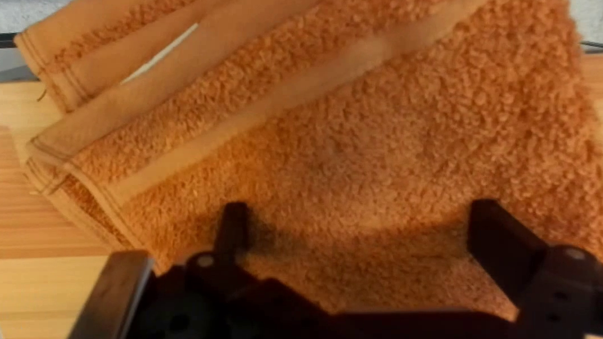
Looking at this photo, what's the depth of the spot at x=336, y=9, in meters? approx. 0.138 m
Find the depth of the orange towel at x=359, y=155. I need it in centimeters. approx. 14.9 cm
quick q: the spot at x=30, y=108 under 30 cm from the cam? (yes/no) yes
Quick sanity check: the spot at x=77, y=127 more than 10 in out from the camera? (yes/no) no
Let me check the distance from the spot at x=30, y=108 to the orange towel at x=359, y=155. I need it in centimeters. approx. 12.7 cm
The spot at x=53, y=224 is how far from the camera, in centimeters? approx. 17.6 cm
